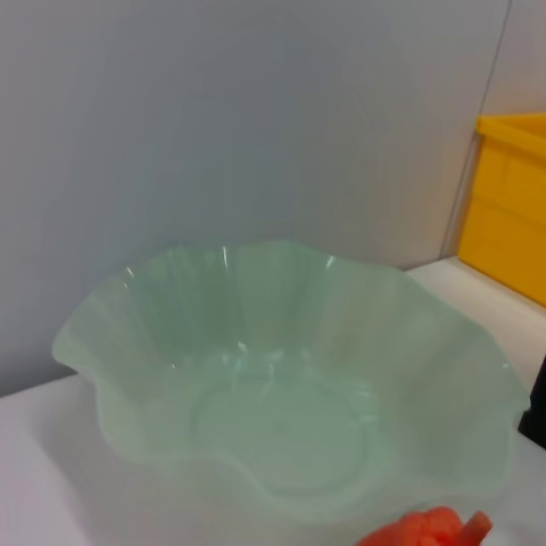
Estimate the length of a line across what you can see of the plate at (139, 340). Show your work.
Actual size ≈ 21.1 cm
Edge pixels: (87, 300), (507, 450)
Apparent size = sqrt((507 - 87)^2 + (450 - 300)^2) = 446 px
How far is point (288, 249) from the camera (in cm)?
42.0
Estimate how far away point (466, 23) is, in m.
0.470
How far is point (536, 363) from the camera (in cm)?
45.1
